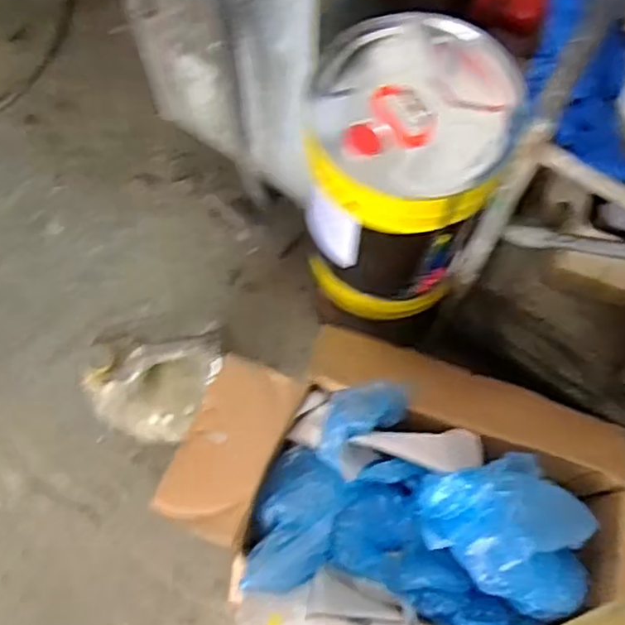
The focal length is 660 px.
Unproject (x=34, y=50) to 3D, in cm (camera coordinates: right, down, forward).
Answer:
(-69.3, -65.5, 168.8)

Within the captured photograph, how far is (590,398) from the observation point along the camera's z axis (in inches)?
47.77

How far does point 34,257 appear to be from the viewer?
1525 millimetres

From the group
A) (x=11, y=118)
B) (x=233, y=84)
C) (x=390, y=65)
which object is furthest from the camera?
(x=11, y=118)

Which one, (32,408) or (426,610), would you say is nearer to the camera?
(426,610)

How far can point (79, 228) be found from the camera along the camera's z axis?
1.421 meters

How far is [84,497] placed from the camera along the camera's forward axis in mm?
1397

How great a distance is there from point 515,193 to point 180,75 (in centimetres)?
61.4

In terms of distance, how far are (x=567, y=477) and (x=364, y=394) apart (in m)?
0.338

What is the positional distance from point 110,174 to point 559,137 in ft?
4.011

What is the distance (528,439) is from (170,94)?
0.870 meters

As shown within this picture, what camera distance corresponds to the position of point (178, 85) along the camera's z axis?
3.813 ft

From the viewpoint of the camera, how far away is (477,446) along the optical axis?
39.19 inches

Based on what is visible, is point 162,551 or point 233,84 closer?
point 233,84

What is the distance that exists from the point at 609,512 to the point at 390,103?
2.251 ft

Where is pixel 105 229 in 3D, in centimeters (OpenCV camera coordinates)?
(-44.2, -17.7, 144.0)

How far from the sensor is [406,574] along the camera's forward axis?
0.957 metres

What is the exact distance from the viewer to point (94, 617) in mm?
1253

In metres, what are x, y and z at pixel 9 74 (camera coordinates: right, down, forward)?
(-0.738, -0.581, 1.651)

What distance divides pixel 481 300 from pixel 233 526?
2.156 feet

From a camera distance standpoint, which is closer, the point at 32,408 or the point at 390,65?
the point at 390,65

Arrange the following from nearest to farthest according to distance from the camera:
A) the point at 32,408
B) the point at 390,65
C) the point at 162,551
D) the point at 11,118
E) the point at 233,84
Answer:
1. the point at 390,65
2. the point at 233,84
3. the point at 162,551
4. the point at 32,408
5. the point at 11,118

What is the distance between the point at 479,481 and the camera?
0.865m
